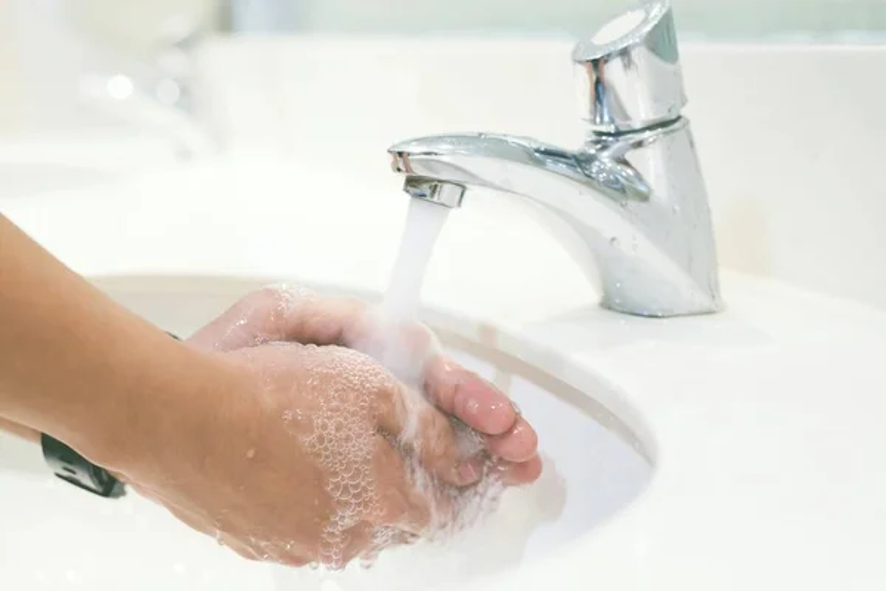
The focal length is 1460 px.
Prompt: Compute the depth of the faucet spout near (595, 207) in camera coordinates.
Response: Around 60.6 cm

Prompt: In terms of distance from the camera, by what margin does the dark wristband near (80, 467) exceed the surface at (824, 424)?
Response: Around 8.2 cm

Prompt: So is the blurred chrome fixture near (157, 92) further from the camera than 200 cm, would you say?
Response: No

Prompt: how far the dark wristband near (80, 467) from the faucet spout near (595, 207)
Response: Around 23.8 cm

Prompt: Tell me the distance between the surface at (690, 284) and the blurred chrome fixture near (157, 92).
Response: Around 65.2 cm

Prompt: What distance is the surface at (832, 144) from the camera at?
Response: Around 64.4 cm

